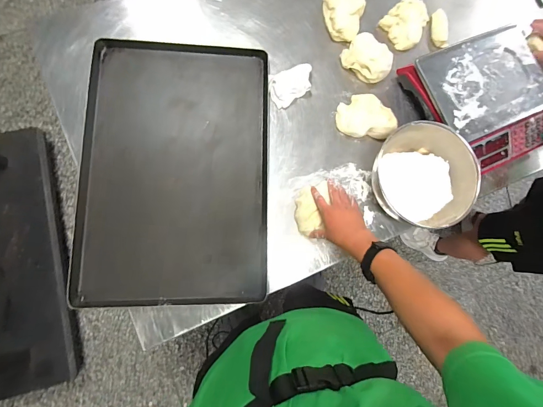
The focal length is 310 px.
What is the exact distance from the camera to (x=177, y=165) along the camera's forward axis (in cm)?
73.7

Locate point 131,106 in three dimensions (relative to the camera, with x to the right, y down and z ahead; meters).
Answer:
(-0.310, -0.218, 0.737)

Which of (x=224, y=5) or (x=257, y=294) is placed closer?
(x=257, y=294)

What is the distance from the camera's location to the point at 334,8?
0.759 metres

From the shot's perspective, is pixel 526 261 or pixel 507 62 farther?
pixel 526 261

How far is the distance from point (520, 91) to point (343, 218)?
20.38 inches

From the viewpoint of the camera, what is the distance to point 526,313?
1.413m

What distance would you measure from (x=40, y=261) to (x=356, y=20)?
4.499 feet

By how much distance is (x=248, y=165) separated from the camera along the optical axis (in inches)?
28.78

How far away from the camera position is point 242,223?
71.5 centimetres

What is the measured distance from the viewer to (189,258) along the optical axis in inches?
27.87

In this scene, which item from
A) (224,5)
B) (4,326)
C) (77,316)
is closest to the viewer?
(224,5)

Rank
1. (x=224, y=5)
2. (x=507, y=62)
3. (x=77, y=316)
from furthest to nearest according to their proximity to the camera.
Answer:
(x=77, y=316) → (x=224, y=5) → (x=507, y=62)

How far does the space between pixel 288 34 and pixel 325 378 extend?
2.474ft

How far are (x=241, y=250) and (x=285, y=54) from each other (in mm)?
488

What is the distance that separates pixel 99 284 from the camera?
678mm

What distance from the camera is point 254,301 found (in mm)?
684

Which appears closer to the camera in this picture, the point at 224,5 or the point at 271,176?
the point at 271,176

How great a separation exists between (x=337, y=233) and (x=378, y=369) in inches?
9.55

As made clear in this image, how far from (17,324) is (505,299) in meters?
2.044

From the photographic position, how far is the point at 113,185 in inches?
28.17

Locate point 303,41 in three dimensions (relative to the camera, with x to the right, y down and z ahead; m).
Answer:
(0.082, -0.408, 0.784)

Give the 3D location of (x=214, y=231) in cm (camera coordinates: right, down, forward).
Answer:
(-12.5, 6.3, 71.6)
